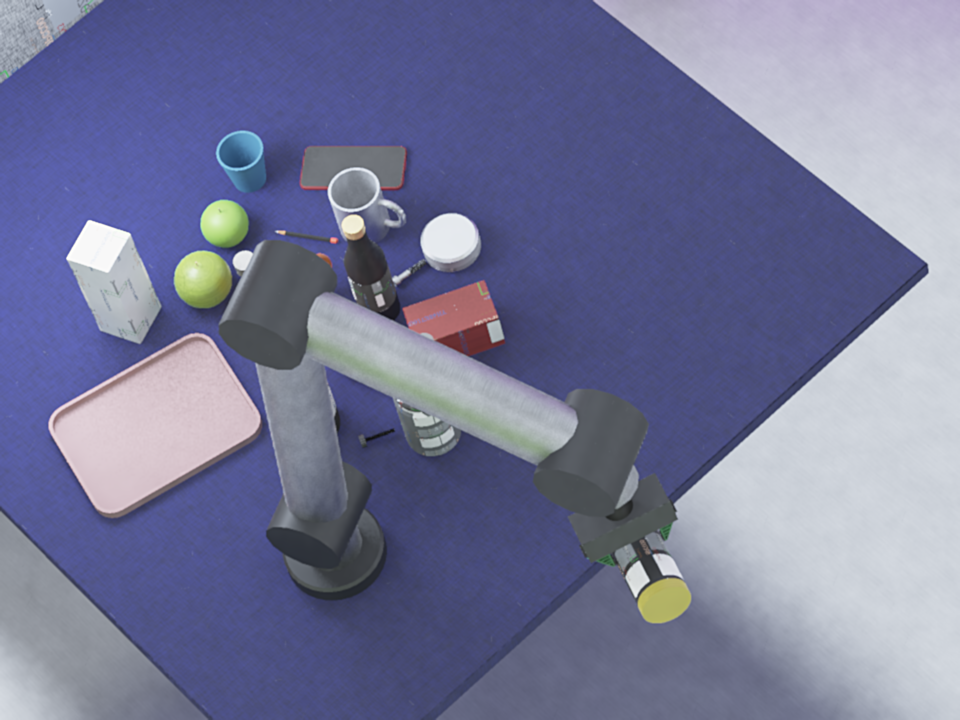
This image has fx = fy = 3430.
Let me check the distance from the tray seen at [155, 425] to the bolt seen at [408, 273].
0.43 meters.

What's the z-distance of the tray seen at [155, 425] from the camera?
4.97 meters.

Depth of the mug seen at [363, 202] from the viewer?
5.10 meters.

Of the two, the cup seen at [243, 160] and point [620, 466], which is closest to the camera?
Point [620, 466].

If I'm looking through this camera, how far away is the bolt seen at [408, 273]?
5.03 meters.

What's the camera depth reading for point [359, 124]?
5.19 meters.

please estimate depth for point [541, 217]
5.06 meters.

